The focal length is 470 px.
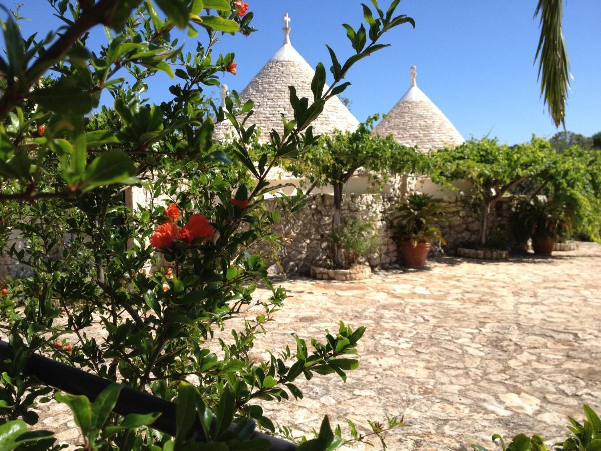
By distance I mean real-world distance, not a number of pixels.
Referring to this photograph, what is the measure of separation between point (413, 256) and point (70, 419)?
323 inches

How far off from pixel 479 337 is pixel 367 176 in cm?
597

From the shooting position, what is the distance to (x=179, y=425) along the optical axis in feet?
1.95

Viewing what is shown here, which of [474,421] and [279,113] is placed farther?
[279,113]

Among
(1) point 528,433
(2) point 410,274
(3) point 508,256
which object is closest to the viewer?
(1) point 528,433

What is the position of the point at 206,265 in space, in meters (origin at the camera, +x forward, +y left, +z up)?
(1.10, 0.22, -0.10)

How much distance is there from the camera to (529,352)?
4832 millimetres

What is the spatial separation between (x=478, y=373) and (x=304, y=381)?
161 centimetres

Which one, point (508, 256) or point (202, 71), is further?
point (508, 256)

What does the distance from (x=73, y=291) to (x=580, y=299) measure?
25.3ft

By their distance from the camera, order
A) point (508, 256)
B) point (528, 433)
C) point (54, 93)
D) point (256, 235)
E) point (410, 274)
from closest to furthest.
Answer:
1. point (54, 93)
2. point (256, 235)
3. point (528, 433)
4. point (410, 274)
5. point (508, 256)

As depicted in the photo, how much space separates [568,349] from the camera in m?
4.94

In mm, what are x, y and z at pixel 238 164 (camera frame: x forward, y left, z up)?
(2061, 272, 268)

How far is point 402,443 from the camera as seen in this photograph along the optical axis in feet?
9.82

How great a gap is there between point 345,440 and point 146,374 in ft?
6.81

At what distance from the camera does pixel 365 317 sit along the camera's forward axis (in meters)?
6.10

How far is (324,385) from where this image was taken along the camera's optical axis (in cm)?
389

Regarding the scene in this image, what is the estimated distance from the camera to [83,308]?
1.50 meters

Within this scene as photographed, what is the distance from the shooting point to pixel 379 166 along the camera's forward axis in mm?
8953

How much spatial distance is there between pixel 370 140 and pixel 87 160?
7.82 meters

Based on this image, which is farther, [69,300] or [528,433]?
[528,433]

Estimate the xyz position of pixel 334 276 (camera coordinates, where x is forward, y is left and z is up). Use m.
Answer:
(8.91, -0.65, -0.97)

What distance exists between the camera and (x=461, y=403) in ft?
11.9
